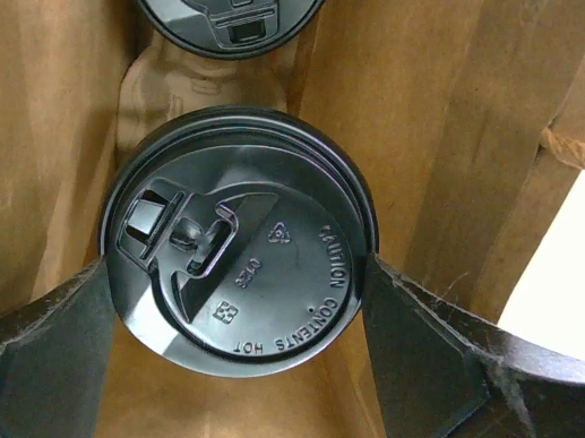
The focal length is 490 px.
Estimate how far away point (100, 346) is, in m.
0.124
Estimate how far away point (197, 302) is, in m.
0.146
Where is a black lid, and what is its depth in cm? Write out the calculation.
Pixel: (239, 229)
Endpoints: (199, 370), (275, 111)
Apparent span = √((275 - 199)² + (370 - 111)²) = 270 px
Physical span ≈ 8.2 cm
Depth = focal length × physical span / apparent span = 490 × 8.2 / 270 = 14.9 cm
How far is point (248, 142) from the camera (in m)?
0.133
